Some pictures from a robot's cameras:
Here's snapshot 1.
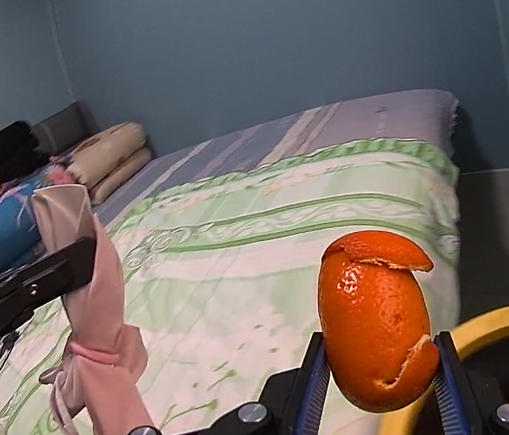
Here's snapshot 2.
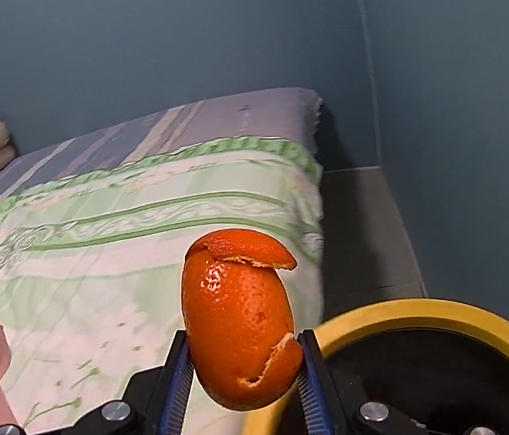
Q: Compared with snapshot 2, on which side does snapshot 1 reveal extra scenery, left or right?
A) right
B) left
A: B
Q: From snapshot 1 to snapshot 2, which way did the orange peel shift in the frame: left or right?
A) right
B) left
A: B
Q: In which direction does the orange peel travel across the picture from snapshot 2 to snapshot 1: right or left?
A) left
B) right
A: B
